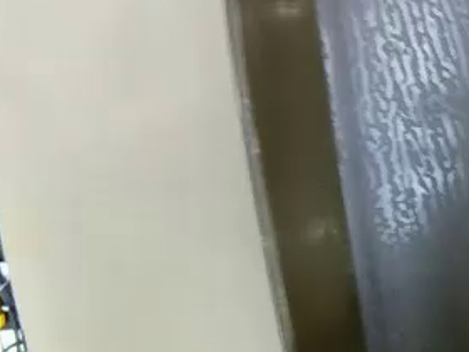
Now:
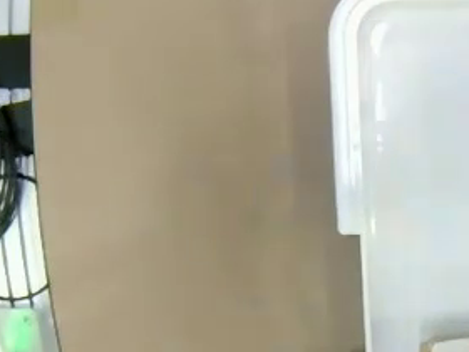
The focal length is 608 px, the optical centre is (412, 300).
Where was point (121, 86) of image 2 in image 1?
[96, 319]
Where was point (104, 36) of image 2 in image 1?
[70, 269]
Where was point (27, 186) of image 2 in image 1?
hidden
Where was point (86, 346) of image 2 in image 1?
out of view
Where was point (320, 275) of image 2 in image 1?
out of view
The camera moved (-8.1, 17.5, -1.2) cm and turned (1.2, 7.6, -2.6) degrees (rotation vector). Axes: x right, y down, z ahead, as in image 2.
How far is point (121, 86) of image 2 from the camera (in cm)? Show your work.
Match in image 1: (96, 319)
Lens distortion: too large to triangulate
Estimated depth ≈ 40.9 cm
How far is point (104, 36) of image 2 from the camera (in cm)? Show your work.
Match in image 1: (70, 269)
Lens distortion: too large to triangulate
Estimated depth ≈ 39.6 cm
